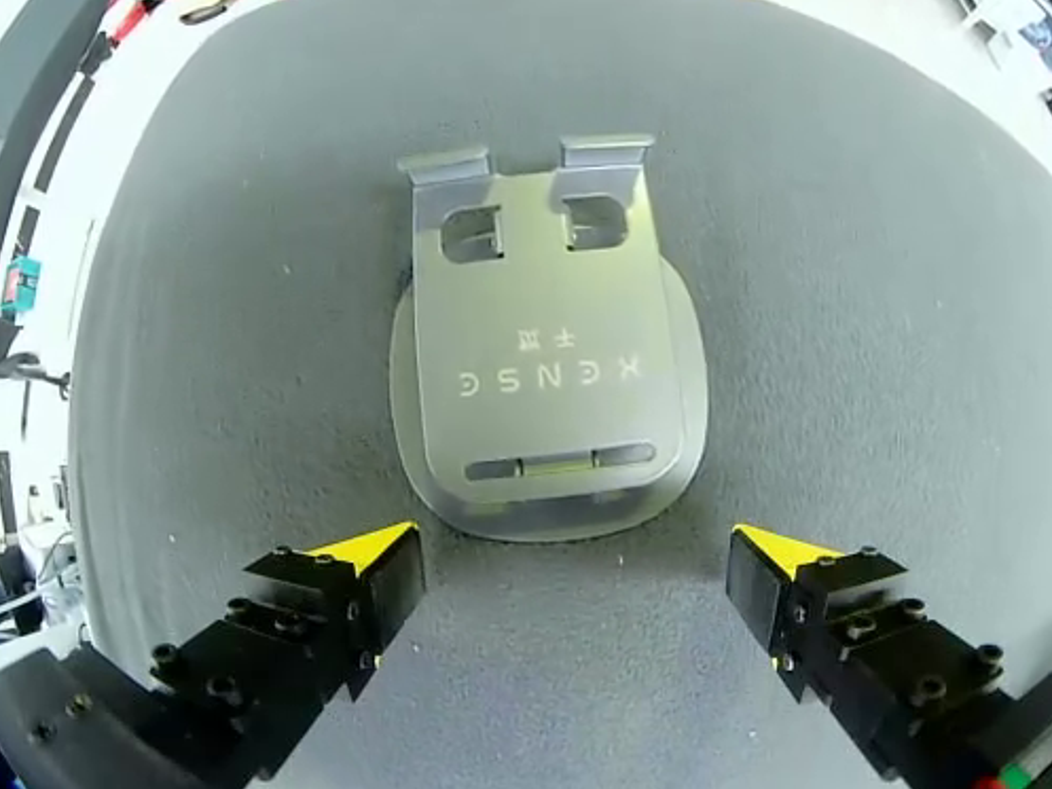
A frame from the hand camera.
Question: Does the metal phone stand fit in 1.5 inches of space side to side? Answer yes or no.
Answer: No.

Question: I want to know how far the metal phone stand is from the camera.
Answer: 3.8 inches.

